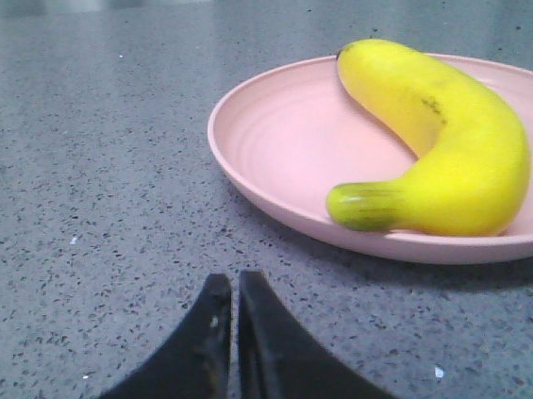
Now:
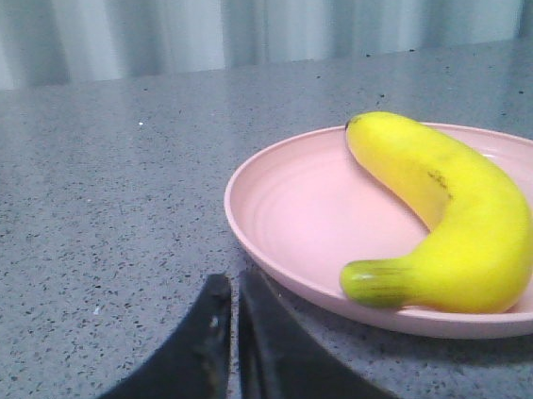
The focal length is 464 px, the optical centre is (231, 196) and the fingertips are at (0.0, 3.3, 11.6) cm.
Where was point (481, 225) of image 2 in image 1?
[475, 148]
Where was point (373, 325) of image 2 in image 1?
[358, 252]
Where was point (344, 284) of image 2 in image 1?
[331, 207]
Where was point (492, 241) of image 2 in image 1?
[487, 163]
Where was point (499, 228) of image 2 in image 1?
[495, 151]
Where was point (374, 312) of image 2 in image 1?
[361, 237]
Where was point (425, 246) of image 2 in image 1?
[417, 169]
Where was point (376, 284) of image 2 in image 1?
[364, 206]
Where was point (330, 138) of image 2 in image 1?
[320, 68]
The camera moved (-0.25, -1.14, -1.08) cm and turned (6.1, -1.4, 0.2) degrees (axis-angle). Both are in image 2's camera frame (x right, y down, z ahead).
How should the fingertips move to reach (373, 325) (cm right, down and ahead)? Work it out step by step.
Match in image 1: (358, 252)
Lens distortion: small
Without the rotation = (358, 252) rotated by (-6.1, 1.4, -0.2) degrees = (373, 303)
Parallax in y = 303 - 325 = -22 px
Pixels from centre = 303 - 196 = 107 px
Depth = (focal length * move down - pixels from centre * move ahead) / parallax = (464 * (-1.14) - 107 * (-1.08)) / (-22) = (-528.96 - (-115.56)) / (-22) = -413.4 / (-22) = 18.8 cm
Right of the camera = (x - centre x) * depth / focal length = (373 - 231) * 18.8 / 464 = 5.8 cm
Down from the camera = (y - centre y) * depth / focal length = (325 - 196) * 18.8 / 464 = 5.2 cm
From the fingertips = (right, down, depth) - fingertips = (5.8, 5.2, 18.8) - (0.0, 3.3, 11.6) = (5.8, 1.9, 7.2) cm
Would the fingertips close on that exact spot? no
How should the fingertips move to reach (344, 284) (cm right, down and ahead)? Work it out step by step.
Match in image 1: (331, 207)
Lens distortion: small
Without the rotation = (331, 207) rotated by (-6.1, 1.4, -0.2) degrees = (344, 257)
Parallax in y = 257 - 284 = -27 px
Pixels from centre = 257 - 196 = 61 px
Depth = (focal length * move down - pixels from centre * move ahead) / parallax = (464 * (-1.14) - 61 * (-1.08)) / (-27) = (-528.96 - (-65.88)) / (-27) = -463.08 / (-27) = 17.2 cm
Right of the camera = (x - centre x) * depth / focal length = (344 - 231) * 17.2 / 464 = 4.2 cm
Down from the camera = (y - centre y) * depth / focal length = (284 - 196) * 17.2 / 464 = 3.3 cm
From the fingertips = (right, down, depth) - fingertips = (4.2, 3.3, 17.2) - (0.0, 3.3, 11.6) = (4.2, 0.0, 5.6) cm
Would the fingertips close on that exact spot? no
